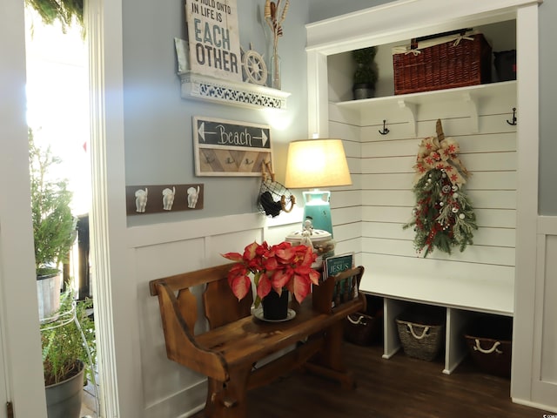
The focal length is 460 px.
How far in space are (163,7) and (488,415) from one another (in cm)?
248

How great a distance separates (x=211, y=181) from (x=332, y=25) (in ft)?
4.33

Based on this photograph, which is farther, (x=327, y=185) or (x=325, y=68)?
(x=325, y=68)

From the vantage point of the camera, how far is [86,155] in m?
1.98

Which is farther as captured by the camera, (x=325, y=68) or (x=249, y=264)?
(x=325, y=68)

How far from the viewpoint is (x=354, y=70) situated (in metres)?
3.55

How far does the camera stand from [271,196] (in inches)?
104

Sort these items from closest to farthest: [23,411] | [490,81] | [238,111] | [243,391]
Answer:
[23,411] → [243,391] → [238,111] → [490,81]

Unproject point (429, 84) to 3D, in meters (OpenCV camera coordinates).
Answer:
(0.97, -0.80, 2.95)

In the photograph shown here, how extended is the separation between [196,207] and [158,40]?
793mm

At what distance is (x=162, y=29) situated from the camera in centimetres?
211

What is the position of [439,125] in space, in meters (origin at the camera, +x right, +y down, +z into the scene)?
(1.09, -0.57, 3.13)

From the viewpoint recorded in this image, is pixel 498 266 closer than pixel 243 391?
No

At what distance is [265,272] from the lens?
2.06 meters

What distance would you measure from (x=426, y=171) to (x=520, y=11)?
116 cm

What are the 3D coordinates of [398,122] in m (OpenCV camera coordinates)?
(0.89, -0.64, 3.42)

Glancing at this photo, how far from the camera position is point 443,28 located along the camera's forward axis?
2.56m

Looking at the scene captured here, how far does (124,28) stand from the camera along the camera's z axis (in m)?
1.95

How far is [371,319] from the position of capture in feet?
10.1

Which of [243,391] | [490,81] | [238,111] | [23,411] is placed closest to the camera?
[23,411]

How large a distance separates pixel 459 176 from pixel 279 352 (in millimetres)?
1640

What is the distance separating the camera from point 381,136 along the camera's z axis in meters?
3.52

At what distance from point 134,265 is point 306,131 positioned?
151 centimetres
